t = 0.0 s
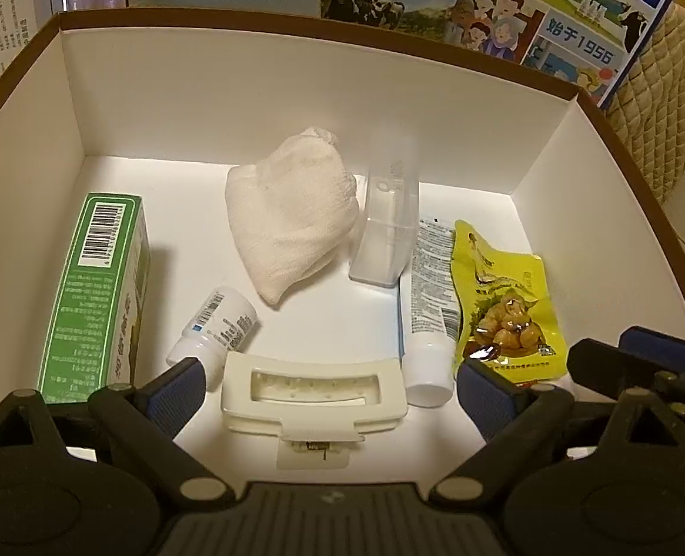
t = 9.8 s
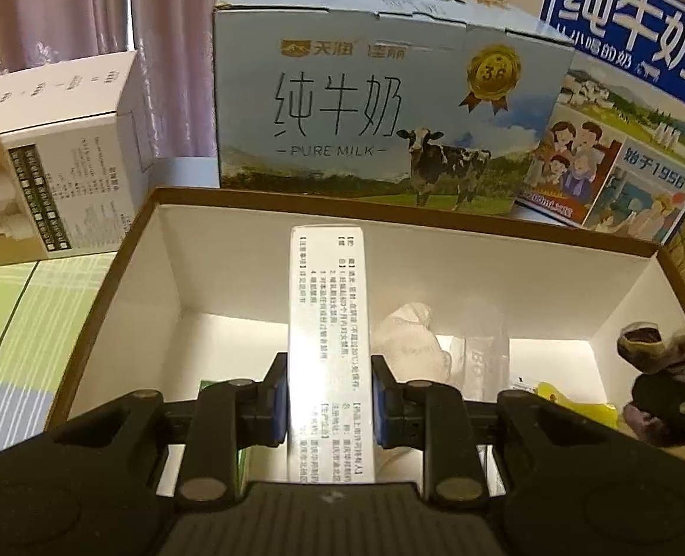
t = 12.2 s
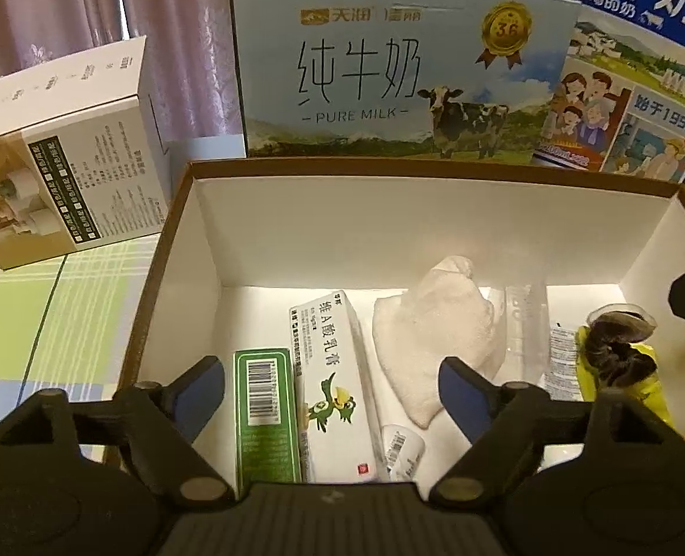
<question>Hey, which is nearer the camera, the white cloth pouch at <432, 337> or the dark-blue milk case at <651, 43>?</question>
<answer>white cloth pouch</answer>
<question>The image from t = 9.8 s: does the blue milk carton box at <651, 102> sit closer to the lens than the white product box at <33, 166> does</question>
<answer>No</answer>
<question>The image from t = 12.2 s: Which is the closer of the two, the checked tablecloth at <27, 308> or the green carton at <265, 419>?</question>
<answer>green carton</answer>
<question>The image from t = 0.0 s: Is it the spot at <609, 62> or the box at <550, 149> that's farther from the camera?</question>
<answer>spot at <609, 62></answer>
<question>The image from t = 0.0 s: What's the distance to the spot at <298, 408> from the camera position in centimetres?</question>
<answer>20</answer>
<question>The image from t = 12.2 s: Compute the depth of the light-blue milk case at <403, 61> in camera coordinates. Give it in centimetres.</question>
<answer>29</answer>
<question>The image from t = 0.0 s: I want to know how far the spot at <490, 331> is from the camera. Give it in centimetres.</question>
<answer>25</answer>
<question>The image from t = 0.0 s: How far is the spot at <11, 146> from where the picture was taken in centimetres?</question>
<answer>16</answer>
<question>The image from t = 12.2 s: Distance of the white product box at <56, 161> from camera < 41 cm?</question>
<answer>Yes</answer>
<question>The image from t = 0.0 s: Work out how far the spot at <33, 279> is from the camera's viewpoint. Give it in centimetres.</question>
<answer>20</answer>
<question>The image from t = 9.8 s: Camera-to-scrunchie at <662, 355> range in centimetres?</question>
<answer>16</answer>
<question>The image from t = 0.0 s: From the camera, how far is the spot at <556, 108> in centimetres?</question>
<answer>27</answer>
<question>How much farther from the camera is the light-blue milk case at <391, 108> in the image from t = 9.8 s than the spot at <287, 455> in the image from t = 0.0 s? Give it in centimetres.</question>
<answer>10</answer>
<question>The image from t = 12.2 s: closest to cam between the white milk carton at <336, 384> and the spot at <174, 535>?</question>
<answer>spot at <174, 535></answer>
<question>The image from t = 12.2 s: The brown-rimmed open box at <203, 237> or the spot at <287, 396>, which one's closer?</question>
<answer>spot at <287, 396></answer>
